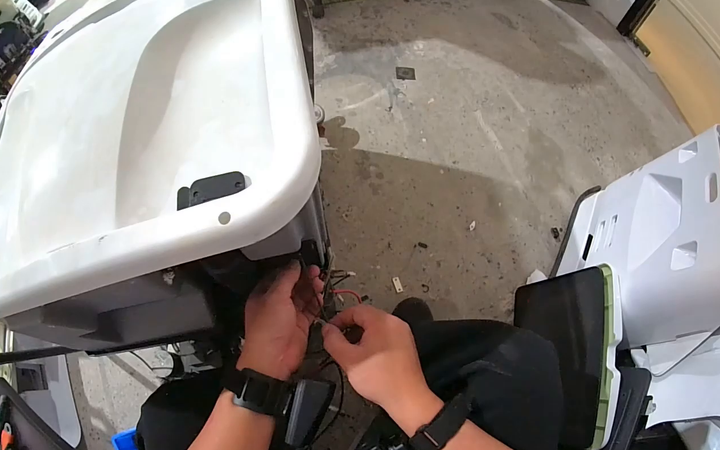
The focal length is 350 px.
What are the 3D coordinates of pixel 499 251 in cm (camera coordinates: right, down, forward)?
(36.9, 6.2, 87.9)

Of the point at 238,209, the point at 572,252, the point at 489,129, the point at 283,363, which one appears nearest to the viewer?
the point at 238,209

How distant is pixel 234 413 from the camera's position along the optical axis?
26.0 cm

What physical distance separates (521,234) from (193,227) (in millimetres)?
893

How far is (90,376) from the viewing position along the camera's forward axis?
27.46 inches

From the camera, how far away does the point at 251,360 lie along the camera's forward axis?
29.0 centimetres

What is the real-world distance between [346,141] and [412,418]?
0.834m

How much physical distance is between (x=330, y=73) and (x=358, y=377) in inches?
40.60

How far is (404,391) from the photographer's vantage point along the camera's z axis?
27.2 cm

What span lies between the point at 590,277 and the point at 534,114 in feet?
2.350

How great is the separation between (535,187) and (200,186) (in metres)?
0.973

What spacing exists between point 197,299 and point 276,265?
108mm

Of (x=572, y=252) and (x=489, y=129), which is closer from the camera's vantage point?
(x=572, y=252)

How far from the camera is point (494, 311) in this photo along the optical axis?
82.7 centimetres

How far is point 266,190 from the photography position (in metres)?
0.200

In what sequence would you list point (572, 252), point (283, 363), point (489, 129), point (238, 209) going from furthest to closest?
point (489, 129) → point (572, 252) → point (283, 363) → point (238, 209)

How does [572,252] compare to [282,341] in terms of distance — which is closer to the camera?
[282,341]

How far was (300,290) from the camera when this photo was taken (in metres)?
0.385

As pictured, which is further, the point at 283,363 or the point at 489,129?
the point at 489,129

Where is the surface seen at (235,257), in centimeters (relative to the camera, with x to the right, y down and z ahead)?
(-11.6, 2.8, 31.3)

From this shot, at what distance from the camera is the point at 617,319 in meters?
0.510

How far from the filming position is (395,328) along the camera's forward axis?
0.305 meters

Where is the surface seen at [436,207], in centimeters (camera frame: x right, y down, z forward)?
(20.2, -5.0, 92.0)
